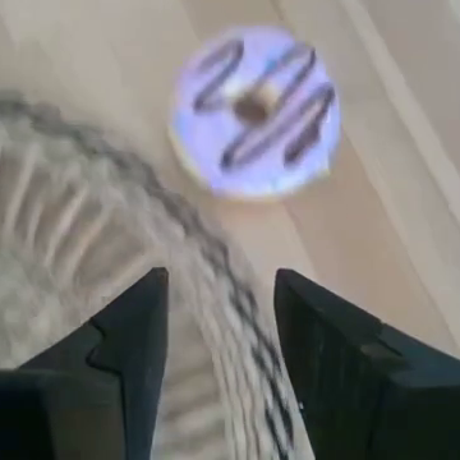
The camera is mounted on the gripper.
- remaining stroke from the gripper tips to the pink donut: 10 cm
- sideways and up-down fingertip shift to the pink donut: Right 2 cm, up 4 cm
